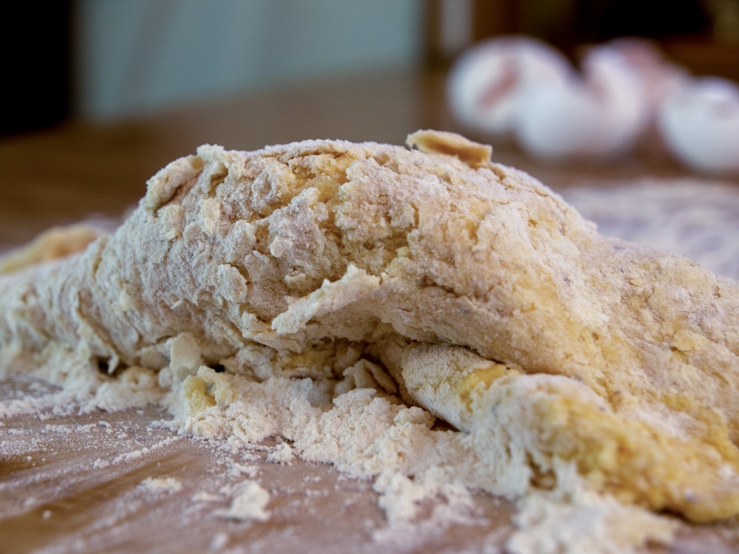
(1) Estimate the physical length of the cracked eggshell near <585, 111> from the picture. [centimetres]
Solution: About 4.7 cm
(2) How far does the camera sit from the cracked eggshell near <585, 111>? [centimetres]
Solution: About 42.3 cm
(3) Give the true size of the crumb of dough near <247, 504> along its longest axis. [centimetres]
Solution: About 1.1 cm
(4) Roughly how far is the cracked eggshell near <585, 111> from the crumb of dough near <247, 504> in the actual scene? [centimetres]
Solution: About 23.2 cm
